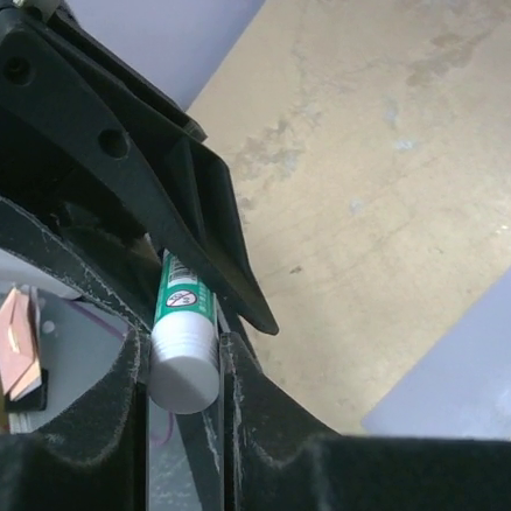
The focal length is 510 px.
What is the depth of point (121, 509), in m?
0.082
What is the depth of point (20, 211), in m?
0.167
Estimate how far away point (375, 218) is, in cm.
47.2
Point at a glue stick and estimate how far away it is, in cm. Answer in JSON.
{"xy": [186, 331], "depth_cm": 14.1}
